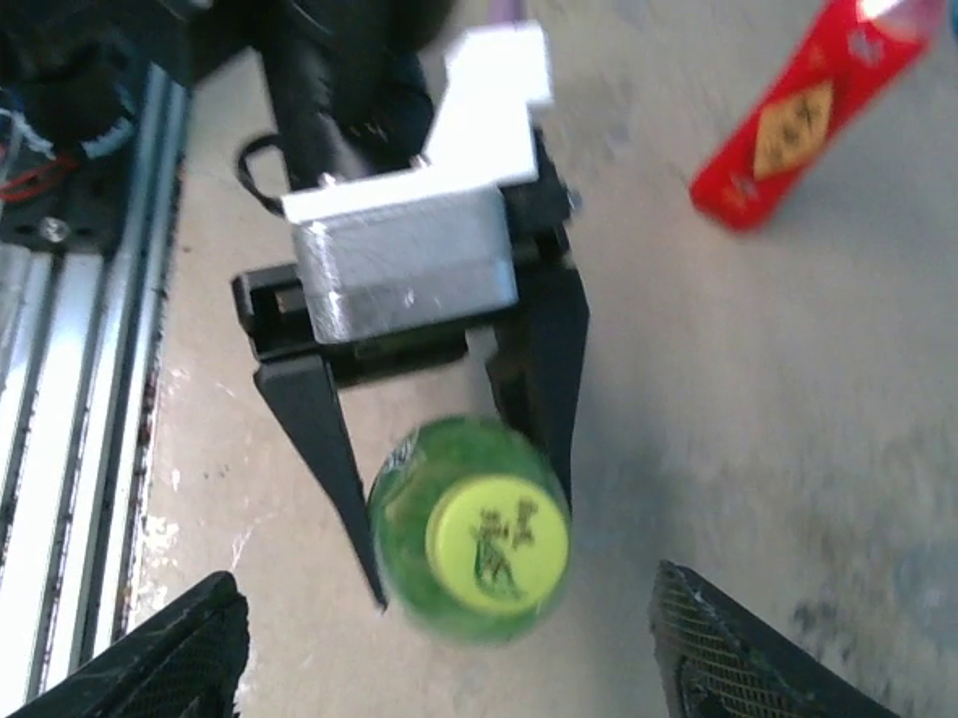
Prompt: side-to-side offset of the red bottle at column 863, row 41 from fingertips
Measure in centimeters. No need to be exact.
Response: right by 22

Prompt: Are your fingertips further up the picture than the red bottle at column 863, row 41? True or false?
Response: False

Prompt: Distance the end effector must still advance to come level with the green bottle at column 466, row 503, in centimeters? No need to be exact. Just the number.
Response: 4

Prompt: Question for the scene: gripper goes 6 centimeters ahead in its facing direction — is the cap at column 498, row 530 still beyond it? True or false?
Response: False

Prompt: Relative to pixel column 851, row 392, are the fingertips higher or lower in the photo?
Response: Lower

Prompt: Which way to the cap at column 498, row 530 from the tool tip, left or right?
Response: right

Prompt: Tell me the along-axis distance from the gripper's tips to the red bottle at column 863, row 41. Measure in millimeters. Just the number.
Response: 317

